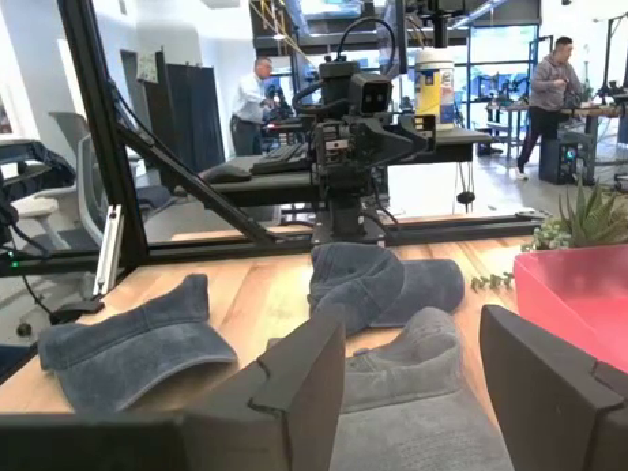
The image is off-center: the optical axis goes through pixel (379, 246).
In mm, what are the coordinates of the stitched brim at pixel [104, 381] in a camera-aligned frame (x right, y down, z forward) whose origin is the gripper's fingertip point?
(-254, 102, 283)

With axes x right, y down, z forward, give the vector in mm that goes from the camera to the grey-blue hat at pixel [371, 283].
(-6, 41, 494)

